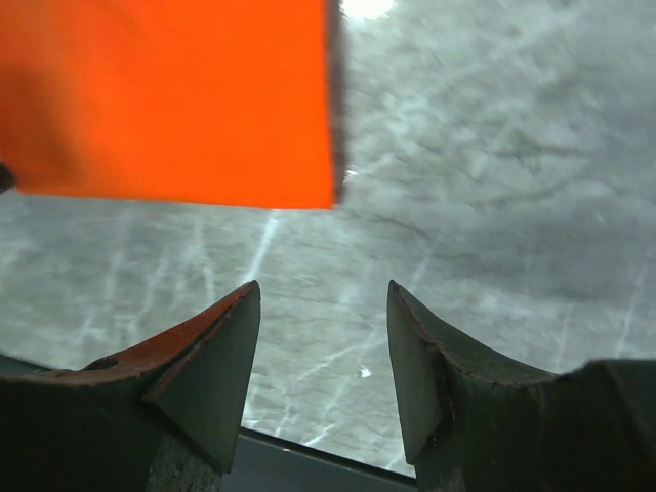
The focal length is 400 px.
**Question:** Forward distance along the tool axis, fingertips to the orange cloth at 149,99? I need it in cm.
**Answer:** 9.0 cm

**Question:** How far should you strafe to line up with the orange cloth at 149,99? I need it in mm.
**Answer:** left by 84 mm

